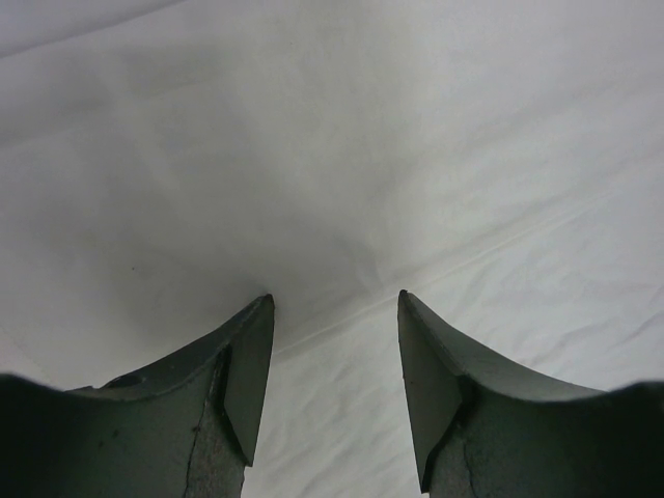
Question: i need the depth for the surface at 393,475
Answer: approx. 21.3 cm

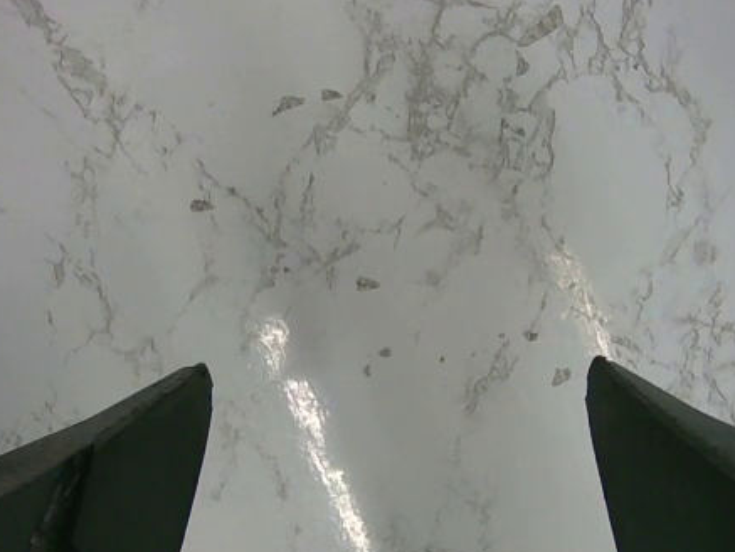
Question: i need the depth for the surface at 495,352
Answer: approx. 31.3 cm

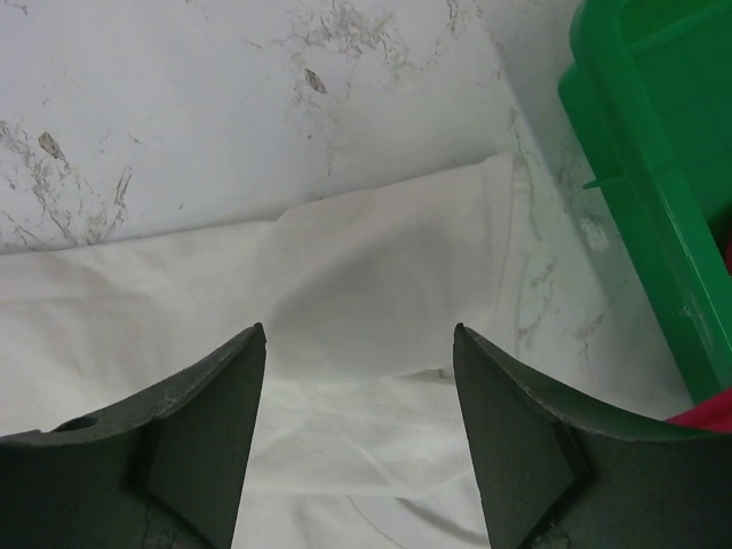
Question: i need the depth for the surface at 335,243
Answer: approx. 19.9 cm

